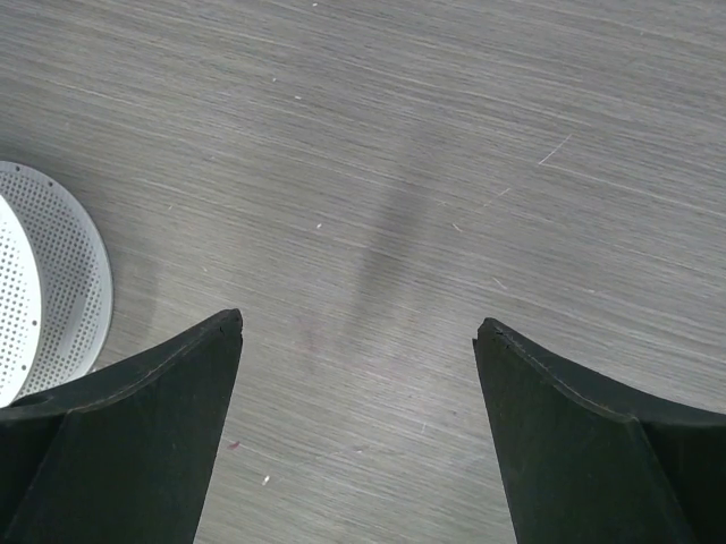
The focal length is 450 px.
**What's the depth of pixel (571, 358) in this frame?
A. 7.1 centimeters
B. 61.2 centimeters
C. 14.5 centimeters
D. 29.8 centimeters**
D

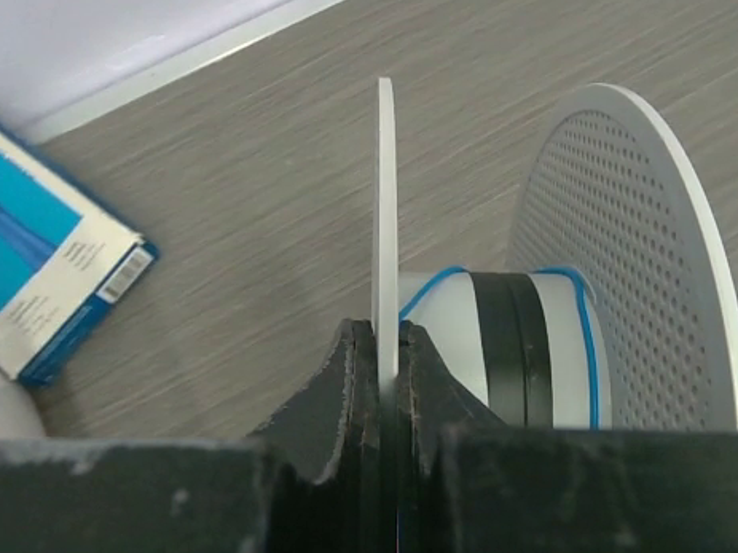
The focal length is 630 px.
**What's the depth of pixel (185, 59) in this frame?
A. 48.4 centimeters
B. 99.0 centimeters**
A

